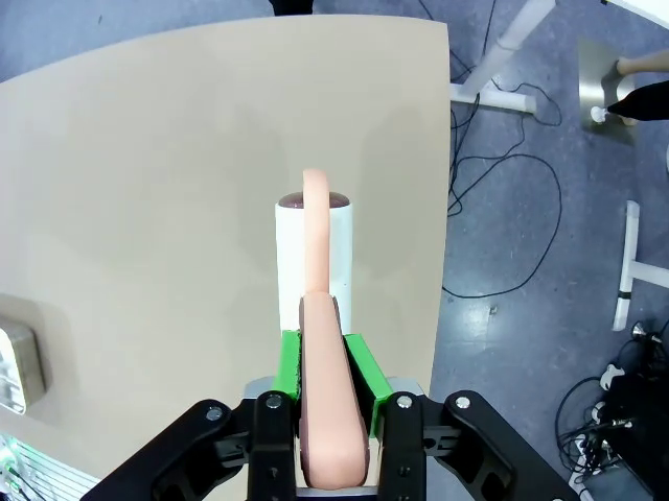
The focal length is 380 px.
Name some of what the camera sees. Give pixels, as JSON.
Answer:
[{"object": "lint roller", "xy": [294, 262]}]

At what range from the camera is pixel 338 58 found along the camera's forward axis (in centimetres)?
33.3

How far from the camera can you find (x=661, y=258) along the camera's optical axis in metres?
1.103

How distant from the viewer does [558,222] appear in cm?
113.7

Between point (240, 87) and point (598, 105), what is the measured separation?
1.337m

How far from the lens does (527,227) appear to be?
1.151m

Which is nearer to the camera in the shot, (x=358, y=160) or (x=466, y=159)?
(x=358, y=160)

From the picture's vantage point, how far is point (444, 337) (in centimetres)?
121.7

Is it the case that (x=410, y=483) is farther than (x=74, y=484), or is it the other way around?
(x=74, y=484)

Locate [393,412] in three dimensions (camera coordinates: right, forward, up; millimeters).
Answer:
(17, 106, -46)

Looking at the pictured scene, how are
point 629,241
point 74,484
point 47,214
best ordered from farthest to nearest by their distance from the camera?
1. point 629,241
2. point 74,484
3. point 47,214

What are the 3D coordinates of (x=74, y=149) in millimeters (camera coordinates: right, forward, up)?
(-313, 365, 130)

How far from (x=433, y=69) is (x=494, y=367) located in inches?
45.34

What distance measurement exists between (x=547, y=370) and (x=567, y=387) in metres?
0.136

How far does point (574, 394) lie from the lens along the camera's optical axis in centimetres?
119.7

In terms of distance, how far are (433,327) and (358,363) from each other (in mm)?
238

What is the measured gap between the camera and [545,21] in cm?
105.1

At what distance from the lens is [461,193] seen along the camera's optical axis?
115.9cm
